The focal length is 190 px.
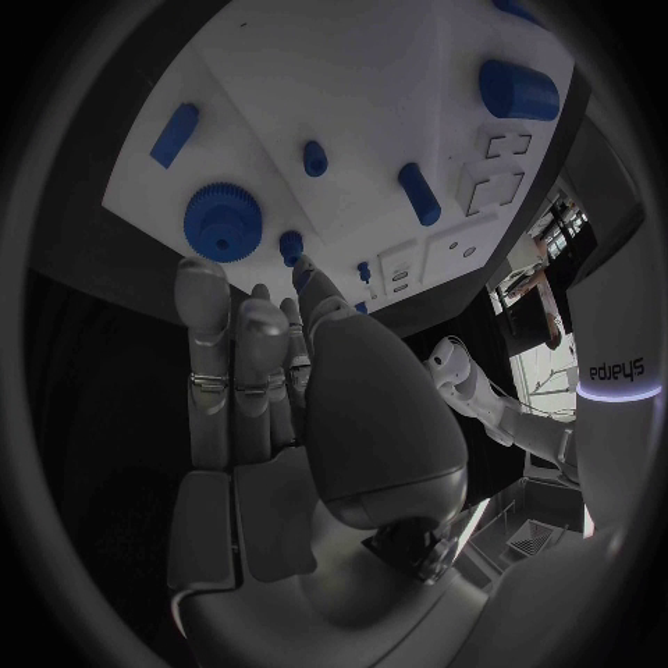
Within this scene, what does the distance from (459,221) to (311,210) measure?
188 millimetres

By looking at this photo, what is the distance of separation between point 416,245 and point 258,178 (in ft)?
0.602

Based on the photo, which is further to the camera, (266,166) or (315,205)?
(315,205)

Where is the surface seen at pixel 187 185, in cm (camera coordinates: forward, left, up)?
(8.8, 9.6, 8.0)

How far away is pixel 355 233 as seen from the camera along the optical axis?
0.176m

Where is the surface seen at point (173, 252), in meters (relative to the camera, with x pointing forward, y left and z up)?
(0.131, 0.146, 0.061)

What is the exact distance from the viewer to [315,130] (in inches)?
3.08

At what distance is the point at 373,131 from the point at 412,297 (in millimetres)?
318

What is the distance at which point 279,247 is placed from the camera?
0.549ft

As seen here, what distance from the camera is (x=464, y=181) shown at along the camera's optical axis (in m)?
0.125

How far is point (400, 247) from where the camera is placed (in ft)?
0.672

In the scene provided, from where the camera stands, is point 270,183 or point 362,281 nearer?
point 270,183

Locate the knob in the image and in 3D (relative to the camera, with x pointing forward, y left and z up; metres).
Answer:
(223,224), at (0.105, 0.071, 0.059)

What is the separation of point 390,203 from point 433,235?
10.2 centimetres

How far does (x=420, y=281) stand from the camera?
0.974 ft

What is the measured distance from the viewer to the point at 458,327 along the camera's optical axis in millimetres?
1359

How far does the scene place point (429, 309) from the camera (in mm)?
466

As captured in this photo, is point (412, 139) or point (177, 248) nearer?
point (412, 139)
